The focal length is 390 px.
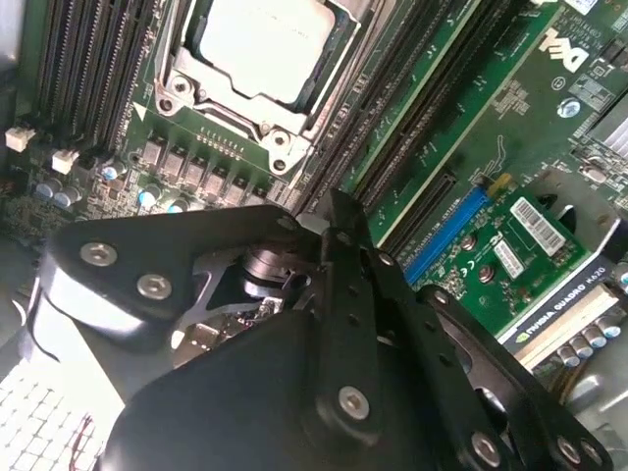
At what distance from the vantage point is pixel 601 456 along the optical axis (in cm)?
8.2

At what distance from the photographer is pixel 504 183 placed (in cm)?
16.6

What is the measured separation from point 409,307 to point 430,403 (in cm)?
2.9

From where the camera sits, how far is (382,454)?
6.3cm

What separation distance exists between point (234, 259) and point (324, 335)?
0.144 ft

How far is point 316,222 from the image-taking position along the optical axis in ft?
0.449

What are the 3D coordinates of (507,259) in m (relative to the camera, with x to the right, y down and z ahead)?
(0.071, 0.010, 0.141)

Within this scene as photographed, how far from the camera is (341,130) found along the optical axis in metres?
0.169

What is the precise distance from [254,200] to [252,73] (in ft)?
0.189

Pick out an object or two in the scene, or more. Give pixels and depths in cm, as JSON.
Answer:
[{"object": "silver socket", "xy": [257, 44], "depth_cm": 14.9}]

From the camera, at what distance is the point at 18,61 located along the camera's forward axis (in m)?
0.166

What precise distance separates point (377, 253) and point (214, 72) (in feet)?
0.319

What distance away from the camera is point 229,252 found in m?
0.098

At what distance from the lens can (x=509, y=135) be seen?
0.167 metres

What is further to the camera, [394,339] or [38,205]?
[38,205]

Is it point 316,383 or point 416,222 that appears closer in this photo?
point 316,383

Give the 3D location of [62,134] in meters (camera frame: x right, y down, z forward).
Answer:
(-0.111, -0.043, 0.171)
